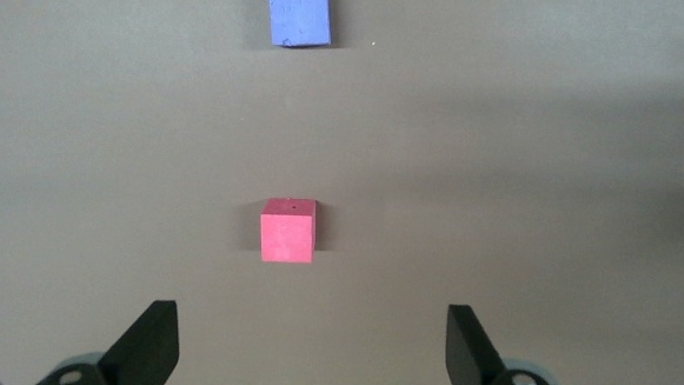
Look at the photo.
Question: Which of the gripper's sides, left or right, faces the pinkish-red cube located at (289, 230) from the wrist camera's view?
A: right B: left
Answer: B

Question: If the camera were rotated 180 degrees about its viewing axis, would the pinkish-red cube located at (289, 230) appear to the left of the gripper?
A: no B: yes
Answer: A

